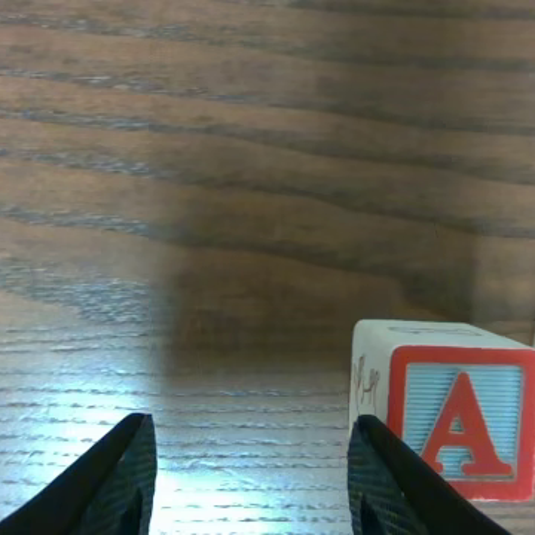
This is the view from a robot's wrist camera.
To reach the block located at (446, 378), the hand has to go right.
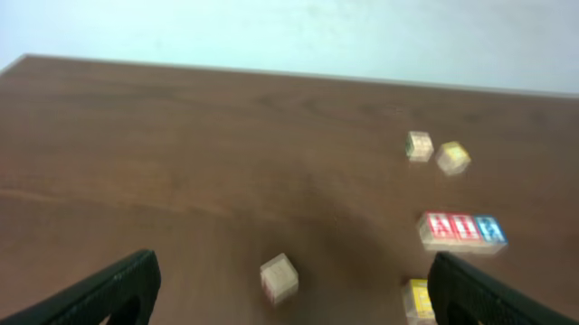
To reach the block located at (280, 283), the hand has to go left.
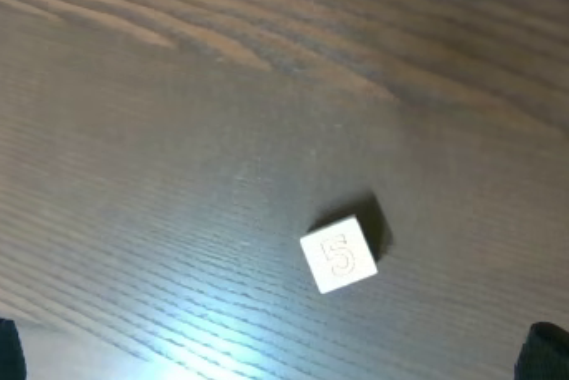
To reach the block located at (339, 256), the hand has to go right.
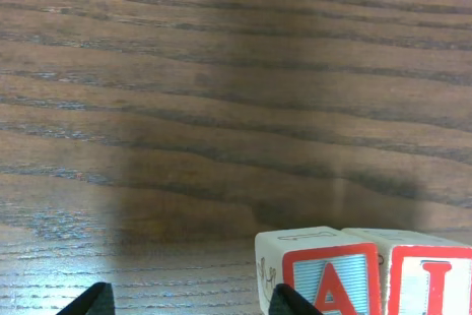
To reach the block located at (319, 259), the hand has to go right.
